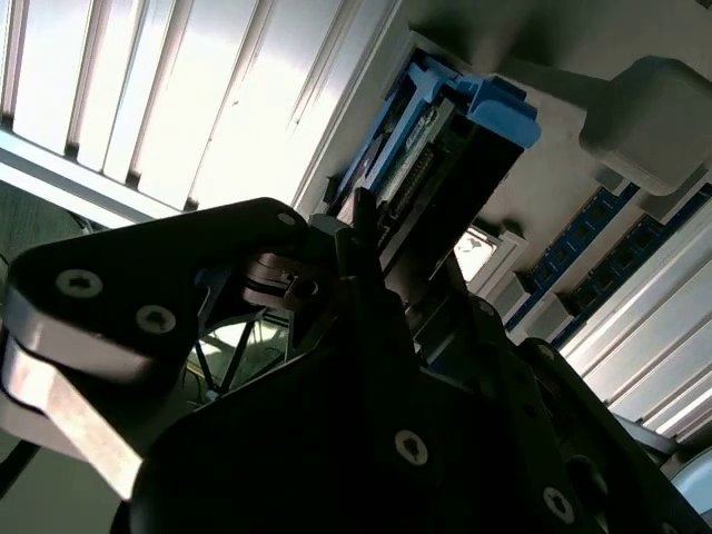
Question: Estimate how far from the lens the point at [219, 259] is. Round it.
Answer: 0.09 metres

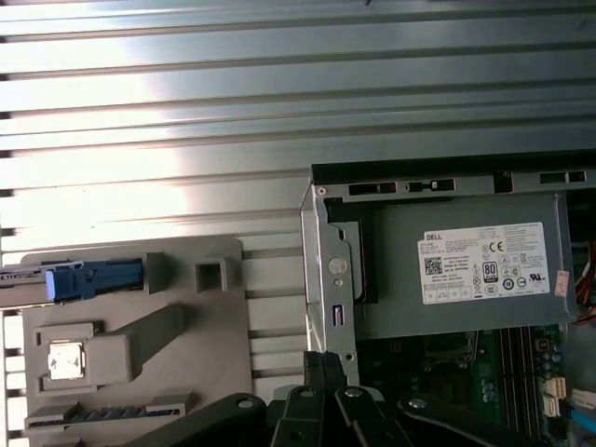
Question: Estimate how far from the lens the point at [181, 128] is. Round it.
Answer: 0.38 metres

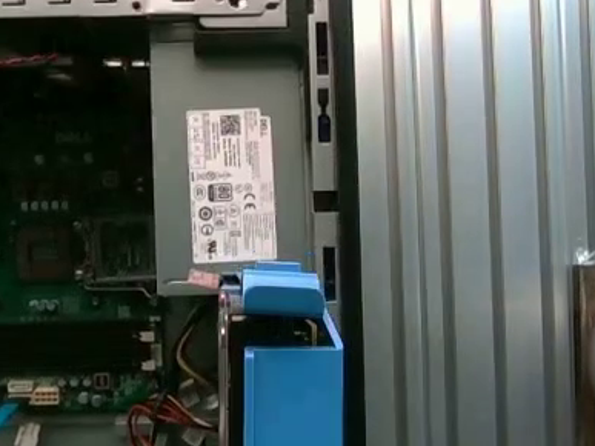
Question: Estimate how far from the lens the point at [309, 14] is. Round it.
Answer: 0.31 metres

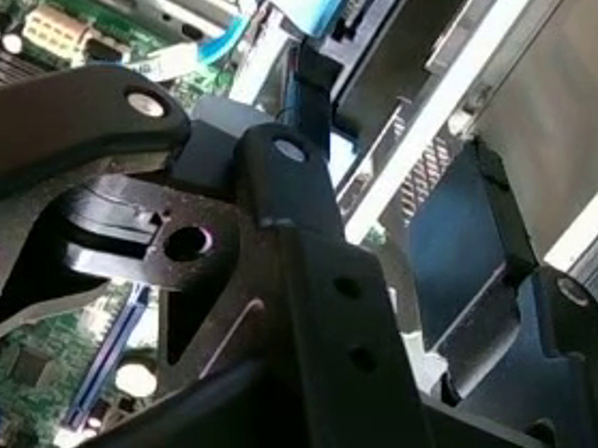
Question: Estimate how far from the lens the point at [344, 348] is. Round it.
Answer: 0.08 metres

